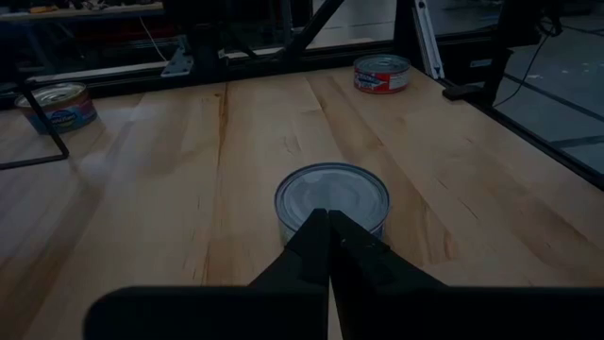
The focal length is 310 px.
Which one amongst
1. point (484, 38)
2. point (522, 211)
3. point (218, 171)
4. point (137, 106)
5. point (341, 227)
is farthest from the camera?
point (484, 38)

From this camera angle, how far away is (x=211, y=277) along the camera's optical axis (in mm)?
220

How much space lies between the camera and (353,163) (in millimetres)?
322

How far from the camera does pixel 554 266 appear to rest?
0.21m

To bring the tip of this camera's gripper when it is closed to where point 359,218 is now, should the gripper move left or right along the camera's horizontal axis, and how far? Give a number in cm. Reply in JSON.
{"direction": "right", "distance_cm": 2.8}

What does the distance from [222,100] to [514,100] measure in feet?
8.38

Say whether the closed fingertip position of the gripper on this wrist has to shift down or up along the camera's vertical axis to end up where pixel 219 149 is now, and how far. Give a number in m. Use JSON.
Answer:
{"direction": "up", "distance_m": 0.046}

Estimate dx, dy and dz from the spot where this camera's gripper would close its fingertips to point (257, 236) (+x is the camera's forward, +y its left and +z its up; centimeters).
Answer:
(13.9, 4.8, -3.3)

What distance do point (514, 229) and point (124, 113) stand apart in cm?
51.5

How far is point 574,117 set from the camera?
2.04 meters

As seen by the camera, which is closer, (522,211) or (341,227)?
(341,227)

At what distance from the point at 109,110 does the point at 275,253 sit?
0.40m

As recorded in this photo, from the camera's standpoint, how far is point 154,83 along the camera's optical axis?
531 millimetres

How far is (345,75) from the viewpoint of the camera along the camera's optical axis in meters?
0.54

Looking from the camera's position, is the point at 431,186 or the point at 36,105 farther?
the point at 36,105

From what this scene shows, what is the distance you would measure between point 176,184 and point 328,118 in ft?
0.68

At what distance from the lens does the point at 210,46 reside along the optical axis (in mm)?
520

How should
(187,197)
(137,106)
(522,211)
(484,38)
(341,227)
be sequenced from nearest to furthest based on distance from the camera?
(341,227) → (522,211) → (187,197) → (137,106) → (484,38)

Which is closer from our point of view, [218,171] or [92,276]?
[92,276]

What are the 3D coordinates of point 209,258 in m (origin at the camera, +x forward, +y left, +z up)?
(0.234, 0.072, -0.065)

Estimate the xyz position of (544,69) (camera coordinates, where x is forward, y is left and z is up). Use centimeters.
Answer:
(277.9, -220.7, 94.9)

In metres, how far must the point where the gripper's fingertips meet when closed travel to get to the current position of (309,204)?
0.12

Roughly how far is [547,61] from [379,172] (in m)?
3.64

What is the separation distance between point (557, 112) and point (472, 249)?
100.49 inches

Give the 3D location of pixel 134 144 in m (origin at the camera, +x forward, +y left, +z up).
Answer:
(0.384, 0.214, 0.035)

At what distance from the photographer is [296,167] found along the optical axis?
0.32m

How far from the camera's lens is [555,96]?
2.30 meters
